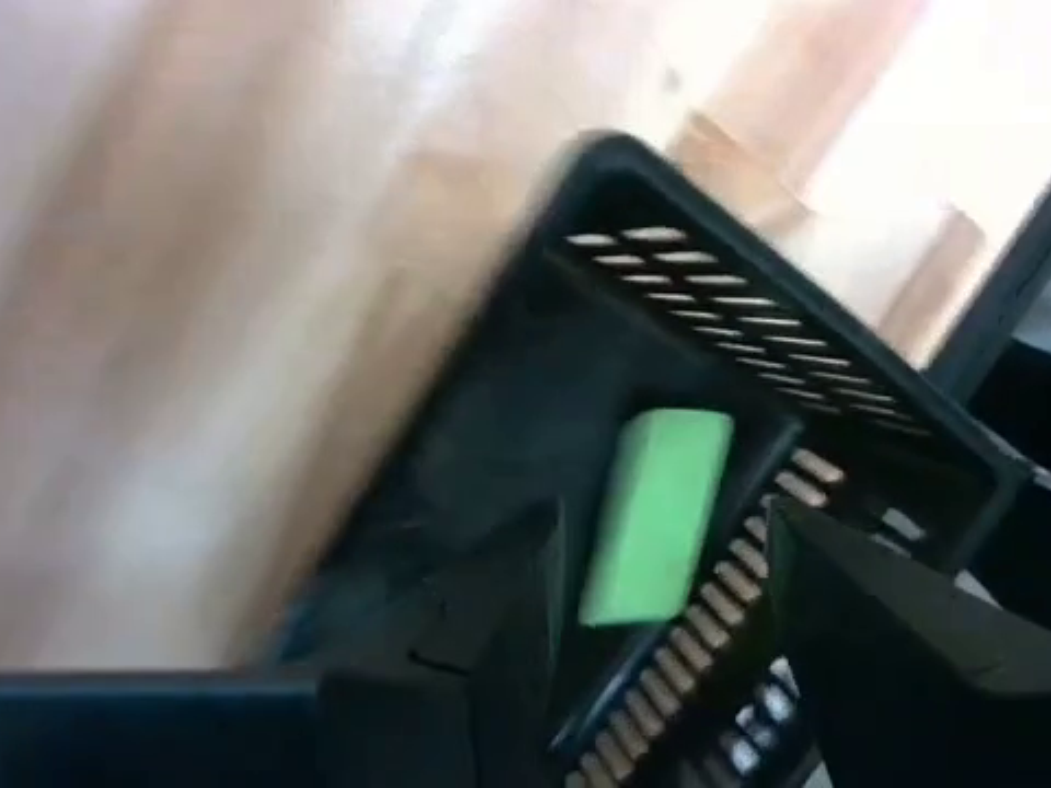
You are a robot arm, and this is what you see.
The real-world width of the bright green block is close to 2.4 centimeters.
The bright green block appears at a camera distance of 15.9 centimeters.
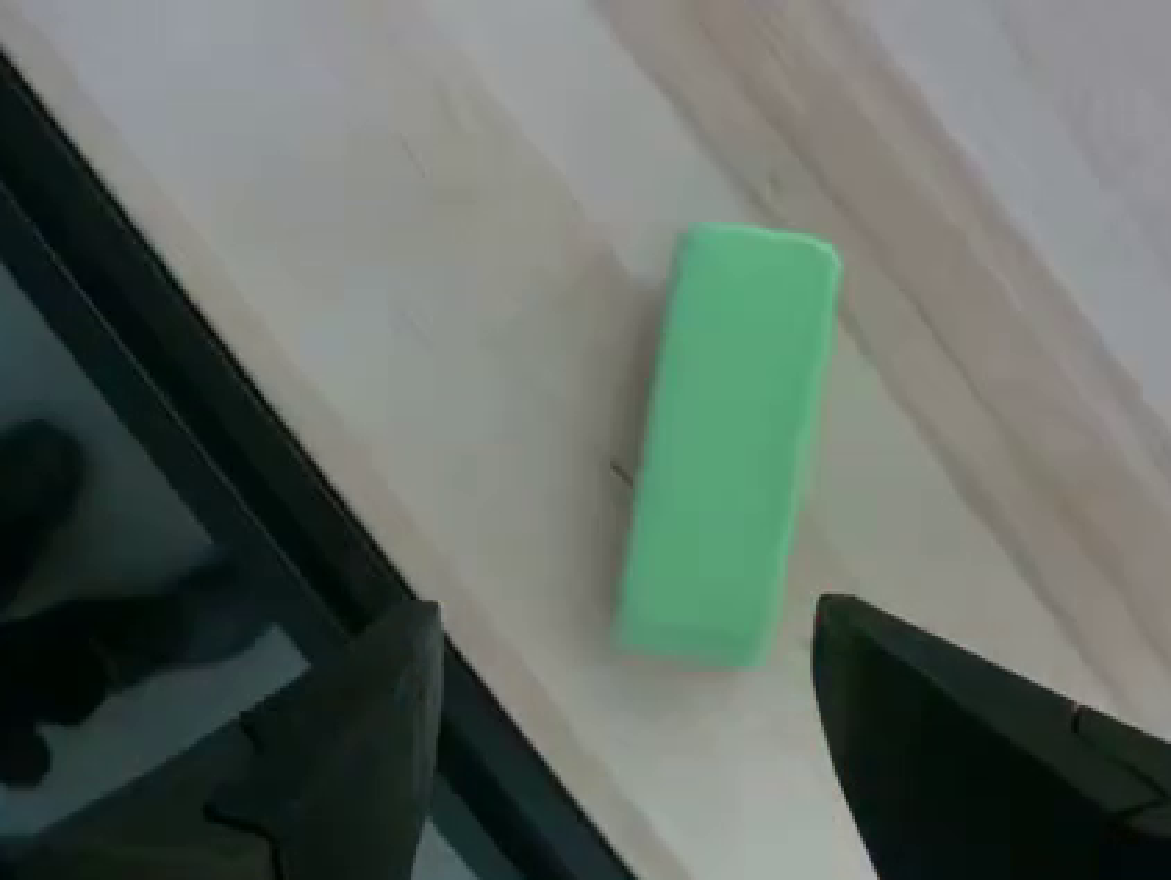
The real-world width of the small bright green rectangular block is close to 2.1 centimeters.
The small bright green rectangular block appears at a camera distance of 11.6 centimeters.
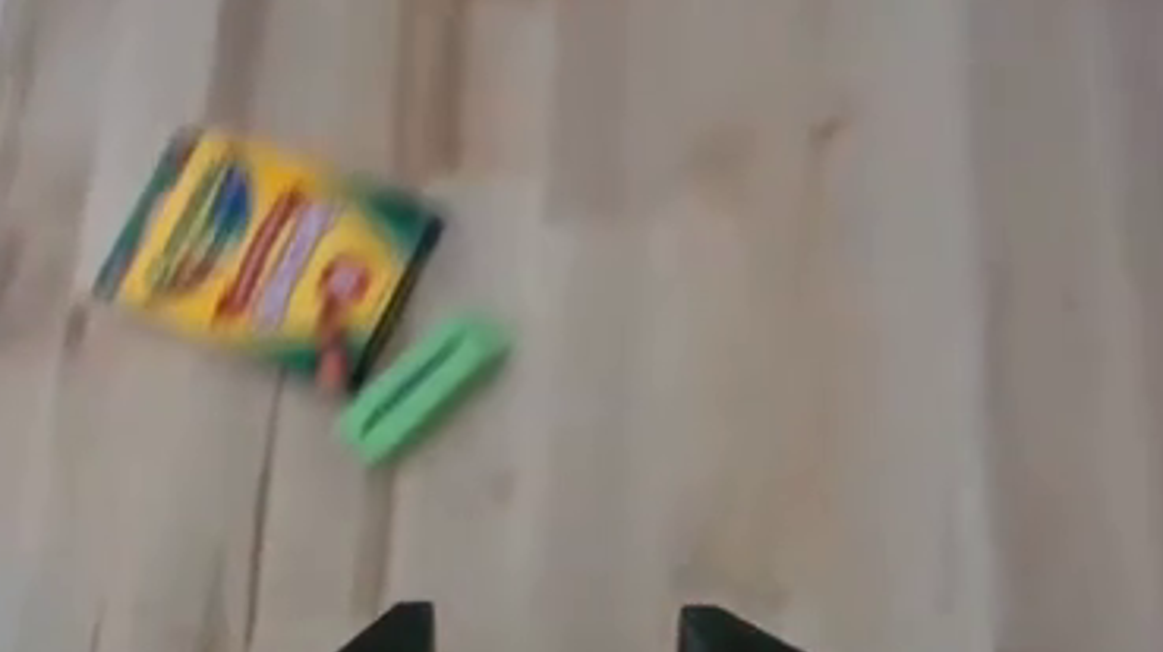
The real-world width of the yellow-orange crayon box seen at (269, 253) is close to 7.2 centimeters.
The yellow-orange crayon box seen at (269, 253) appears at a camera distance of 35.1 centimeters.
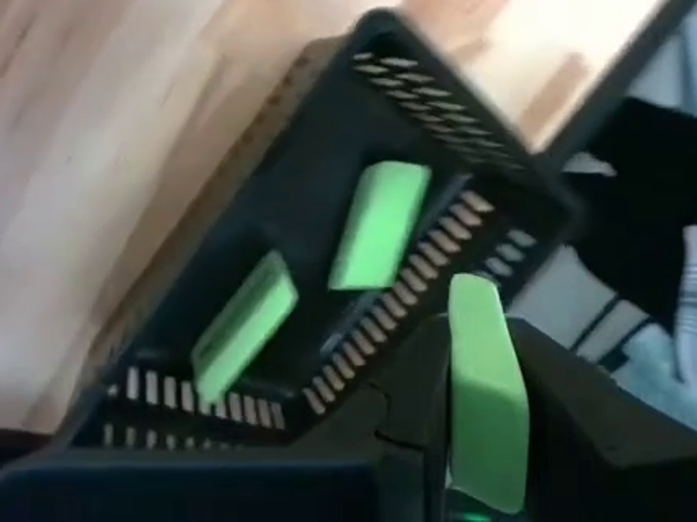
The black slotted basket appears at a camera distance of 18.4 centimeters.
